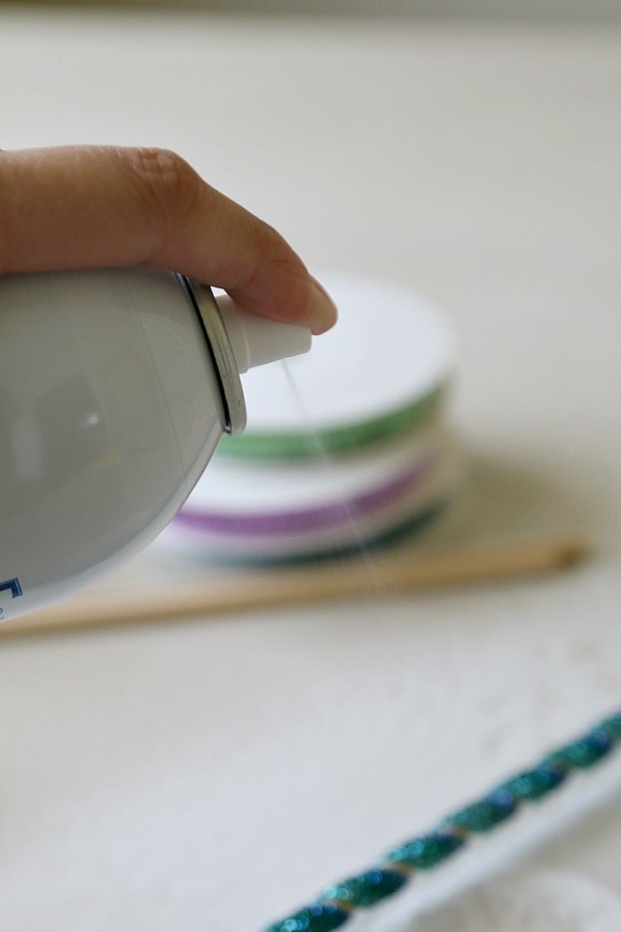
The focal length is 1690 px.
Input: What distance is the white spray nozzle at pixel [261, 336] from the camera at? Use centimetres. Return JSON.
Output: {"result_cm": 37}
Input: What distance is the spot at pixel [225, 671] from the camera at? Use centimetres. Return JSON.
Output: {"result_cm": 53}
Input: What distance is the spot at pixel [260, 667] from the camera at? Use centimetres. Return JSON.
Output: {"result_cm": 53}
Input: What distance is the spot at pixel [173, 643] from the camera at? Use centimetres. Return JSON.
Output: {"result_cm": 54}
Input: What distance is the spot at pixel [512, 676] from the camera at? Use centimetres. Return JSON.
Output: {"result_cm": 52}
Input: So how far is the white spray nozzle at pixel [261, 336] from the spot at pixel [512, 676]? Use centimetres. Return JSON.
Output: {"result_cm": 19}
